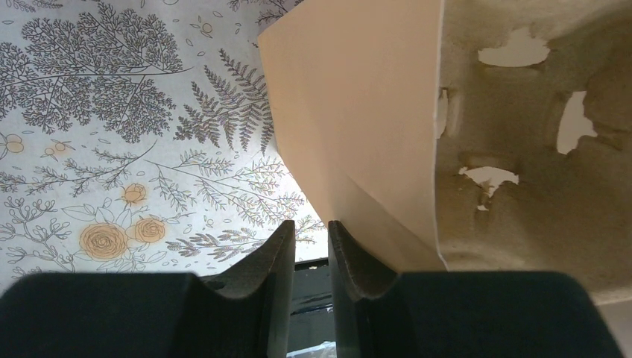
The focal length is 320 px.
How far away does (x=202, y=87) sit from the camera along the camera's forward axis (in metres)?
0.283

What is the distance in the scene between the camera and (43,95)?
0.251m

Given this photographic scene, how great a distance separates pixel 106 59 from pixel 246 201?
0.558 ft

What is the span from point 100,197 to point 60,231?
0.157ft

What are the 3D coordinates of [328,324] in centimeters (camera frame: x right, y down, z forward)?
(1.4, 18.2, 41.0)

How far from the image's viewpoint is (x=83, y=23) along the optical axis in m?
0.244

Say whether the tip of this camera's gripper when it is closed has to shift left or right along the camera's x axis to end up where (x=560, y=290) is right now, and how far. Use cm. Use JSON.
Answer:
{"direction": "right", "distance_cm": 2.8}

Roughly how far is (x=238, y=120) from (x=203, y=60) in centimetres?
5.9

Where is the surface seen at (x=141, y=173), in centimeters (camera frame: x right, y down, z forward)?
(-16.1, -0.8, 29.1)

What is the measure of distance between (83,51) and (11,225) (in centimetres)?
16.3

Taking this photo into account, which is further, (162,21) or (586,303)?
(162,21)

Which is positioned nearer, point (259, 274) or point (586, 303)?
point (586, 303)

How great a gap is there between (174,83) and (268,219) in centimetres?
15.9

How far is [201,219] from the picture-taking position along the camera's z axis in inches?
12.65

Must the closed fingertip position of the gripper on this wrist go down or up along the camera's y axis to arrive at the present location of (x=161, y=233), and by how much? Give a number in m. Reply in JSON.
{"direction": "down", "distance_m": 0.032}

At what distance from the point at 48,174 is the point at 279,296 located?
0.286m

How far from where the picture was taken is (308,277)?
1.247ft

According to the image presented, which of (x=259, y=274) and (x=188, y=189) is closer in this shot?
(x=259, y=274)

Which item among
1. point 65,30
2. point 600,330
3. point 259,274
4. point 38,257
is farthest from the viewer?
point 38,257

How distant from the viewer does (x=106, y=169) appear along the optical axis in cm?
28.2

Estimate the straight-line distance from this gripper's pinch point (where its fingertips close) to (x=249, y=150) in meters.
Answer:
0.183

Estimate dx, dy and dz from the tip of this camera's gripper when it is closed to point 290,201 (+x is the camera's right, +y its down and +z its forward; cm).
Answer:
(-2.7, 0.1, 19.4)

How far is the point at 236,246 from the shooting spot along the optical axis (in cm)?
34.2

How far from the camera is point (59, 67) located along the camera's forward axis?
248 millimetres

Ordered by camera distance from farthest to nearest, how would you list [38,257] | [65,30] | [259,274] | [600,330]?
[38,257] → [65,30] → [259,274] → [600,330]

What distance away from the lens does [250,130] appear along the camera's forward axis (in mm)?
307

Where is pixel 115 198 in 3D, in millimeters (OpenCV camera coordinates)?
(-185, 14, 291)
